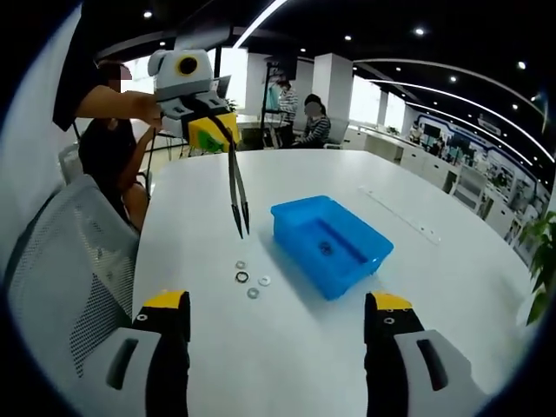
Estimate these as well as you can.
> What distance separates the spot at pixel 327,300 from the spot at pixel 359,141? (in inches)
Just about 129.1 inches.
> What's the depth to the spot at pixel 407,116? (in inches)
Approximately 187.0 inches.
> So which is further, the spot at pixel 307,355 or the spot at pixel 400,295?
It's the spot at pixel 400,295.
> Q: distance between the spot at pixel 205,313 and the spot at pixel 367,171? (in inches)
My estimate is 29.2 inches.
